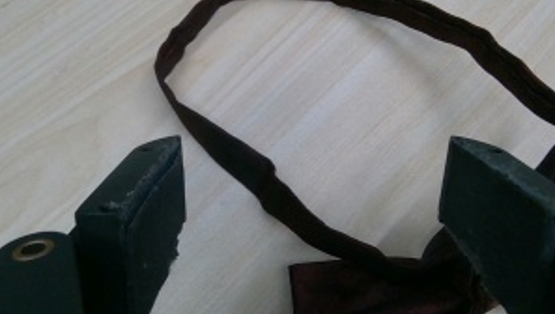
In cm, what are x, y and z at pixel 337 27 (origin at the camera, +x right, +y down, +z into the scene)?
(2.7, -6.0, 18.4)

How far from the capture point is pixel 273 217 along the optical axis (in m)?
0.149

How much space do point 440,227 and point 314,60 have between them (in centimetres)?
8.5

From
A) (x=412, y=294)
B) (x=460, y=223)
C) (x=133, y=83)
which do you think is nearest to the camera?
(x=460, y=223)

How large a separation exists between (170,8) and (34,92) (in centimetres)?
7.2

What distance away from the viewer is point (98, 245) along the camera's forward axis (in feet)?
0.222

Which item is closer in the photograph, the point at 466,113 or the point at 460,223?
the point at 460,223

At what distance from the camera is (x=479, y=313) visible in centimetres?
12.6

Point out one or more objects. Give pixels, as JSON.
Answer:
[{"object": "dark tie", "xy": [387, 298]}]

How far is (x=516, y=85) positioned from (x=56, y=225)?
0.613 feet

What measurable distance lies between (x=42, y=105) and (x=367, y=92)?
0.140 meters

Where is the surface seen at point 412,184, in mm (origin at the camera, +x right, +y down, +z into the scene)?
(50, 10, 152)

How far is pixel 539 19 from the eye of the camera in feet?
0.590

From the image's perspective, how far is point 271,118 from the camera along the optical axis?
6.55 inches

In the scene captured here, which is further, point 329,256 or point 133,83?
point 133,83

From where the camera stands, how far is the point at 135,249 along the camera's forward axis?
2.79 inches

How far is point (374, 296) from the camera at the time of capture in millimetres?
133

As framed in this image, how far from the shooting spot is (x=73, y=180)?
160 millimetres
